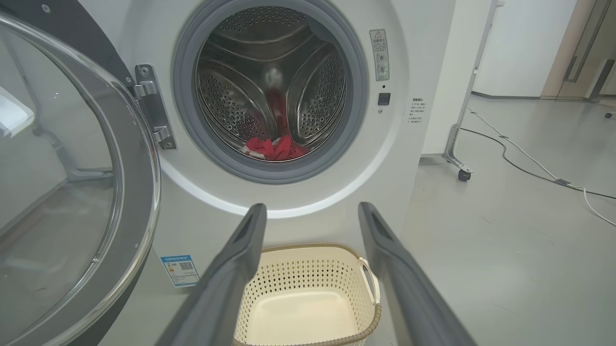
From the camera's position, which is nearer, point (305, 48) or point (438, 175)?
point (305, 48)

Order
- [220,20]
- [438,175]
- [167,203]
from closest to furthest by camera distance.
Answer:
[220,20]
[167,203]
[438,175]

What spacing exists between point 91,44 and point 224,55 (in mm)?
200

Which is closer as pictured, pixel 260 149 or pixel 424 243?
pixel 260 149

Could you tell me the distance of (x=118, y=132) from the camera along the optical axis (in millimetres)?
277

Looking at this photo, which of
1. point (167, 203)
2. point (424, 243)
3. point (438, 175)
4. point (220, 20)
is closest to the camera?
point (220, 20)

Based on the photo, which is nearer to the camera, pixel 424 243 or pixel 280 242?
pixel 280 242

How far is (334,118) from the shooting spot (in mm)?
461

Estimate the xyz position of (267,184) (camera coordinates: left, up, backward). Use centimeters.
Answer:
(8.8, 0.0, -49.9)

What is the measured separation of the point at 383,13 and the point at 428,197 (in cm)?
86.5

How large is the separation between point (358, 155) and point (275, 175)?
176 mm

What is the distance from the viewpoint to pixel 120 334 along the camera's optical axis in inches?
17.16

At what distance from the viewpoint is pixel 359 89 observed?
1.363 feet

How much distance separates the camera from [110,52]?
0.276m

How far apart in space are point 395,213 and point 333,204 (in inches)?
6.17

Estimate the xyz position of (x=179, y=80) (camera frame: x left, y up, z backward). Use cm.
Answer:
(21.5, 17.4, -38.3)

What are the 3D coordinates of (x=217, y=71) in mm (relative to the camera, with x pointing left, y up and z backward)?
(167, 206, -423)

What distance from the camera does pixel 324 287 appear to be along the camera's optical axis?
22.93 inches

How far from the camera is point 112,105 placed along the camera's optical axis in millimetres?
266

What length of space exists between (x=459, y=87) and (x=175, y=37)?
1.109 m

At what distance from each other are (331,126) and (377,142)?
97 millimetres

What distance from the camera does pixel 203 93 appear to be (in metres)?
0.428

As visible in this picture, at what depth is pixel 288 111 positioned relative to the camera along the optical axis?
19.14 inches
